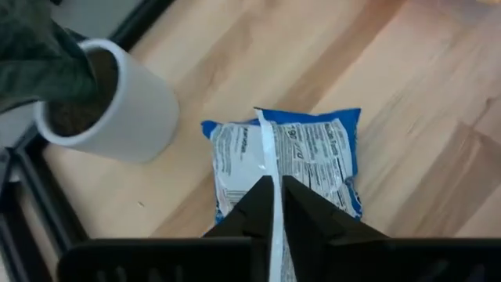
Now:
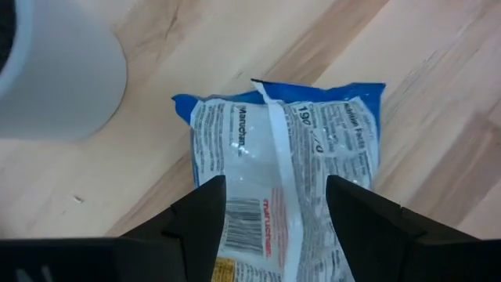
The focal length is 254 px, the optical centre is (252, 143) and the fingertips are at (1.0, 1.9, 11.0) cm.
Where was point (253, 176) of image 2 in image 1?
[249, 175]
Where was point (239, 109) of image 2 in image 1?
[243, 128]
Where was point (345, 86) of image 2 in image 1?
[332, 112]
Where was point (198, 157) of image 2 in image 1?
[214, 163]
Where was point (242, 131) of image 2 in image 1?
[244, 143]
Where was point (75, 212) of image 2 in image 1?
[138, 214]
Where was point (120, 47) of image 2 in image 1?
[176, 99]
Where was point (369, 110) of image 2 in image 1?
[344, 127]
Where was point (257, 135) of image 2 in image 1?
[255, 146]
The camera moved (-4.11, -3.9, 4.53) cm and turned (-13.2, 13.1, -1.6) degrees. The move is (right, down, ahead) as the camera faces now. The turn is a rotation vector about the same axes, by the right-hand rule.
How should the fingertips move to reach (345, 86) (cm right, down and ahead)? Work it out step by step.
In image 1: (332, 112)
Lens distortion: small
Corrected for the turn = (332, 112) rotated by (13.2, -13.1, 1.6) degrees = (275, 54)
Parallax in x = 275 − 345 = -70 px
Pixels from centre = 275 − 252 = 23 px
Depth = (focal length × move right − pixels from centre × move ahead) ÷ parallax = (254 × (-4.11) − 23 × 4.53) ÷ (-70) = (-1043.94 − 104.19) ÷ (-70) = -1148.13 ÷ (-70) = 16.4 cm
Right of the camera = (x − centre x) × depth ÷ focal length = (345 − 252) × 16.4 ÷ 254 = 6.0 cm
Down from the camera = (y − centre y) × depth ÷ focal length = (86 − 143) × 16.4 ÷ 254 = -3.7 cm
From the fingertips = (right, down, depth) − fingertips = (6.0, -3.7, 16.4) − (1.0, 1.9, 11.0) = (5.0, -5.6, 5.4) cm
Between the fingers? no
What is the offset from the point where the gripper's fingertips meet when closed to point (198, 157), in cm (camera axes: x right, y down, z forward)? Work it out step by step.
In image 1: (214, 163)
Lens distortion: small
Corrected for the turn = (214, 163) rotated by (13.2, -13.1, 1.6) degrees = (151, 101)
Parallax in y = 101 − 157 = -56 px
Pixels from centre = 101 − 143 = -42 px
Depth = (focal length × move down − pixels from centre × move ahead) ÷ parallax = (254 × (-3.9) − (-42) × 4.53) ÷ (-56) = (-990.6 − (-190.26)) ÷ (-56) = -800.34 ÷ (-56) = 14.3 cm
Right of the camera = (x − centre x) × depth ÷ focal length = (198 − 252) × 14.3 ÷ 254 = -3.0 cm
Down from the camera = (y − centre y) × depth ÷ focal length = (157 − 143) × 14.3 ÷ 254 = 0.8 cm
From the fingertips = (right, down, depth) − fingertips = (-3.0, 0.8, 14.3) − (1.0, 1.9, 11.0) = (-4.0, -1.1, 3.3) cm
Between the fingers? no
